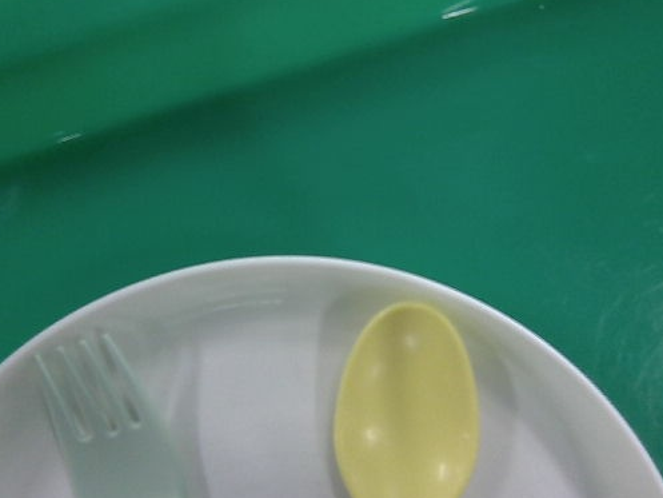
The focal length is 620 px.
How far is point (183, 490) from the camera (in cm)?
15.1
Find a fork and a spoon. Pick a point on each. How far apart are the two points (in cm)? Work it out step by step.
Fork: at (122, 486), depth ≈ 15.0 cm
Spoon: at (407, 426), depth ≈ 14.3 cm
Difference in the image plane ≈ 7.0 cm
Depth difference = 15.0 − 14.3 = 0.7 cm
Total distance = √(difference in the image plane² + depth difference²) = √(7.0² + 0.7²) = 7.0 cm
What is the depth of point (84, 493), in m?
0.150
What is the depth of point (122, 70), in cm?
14.1
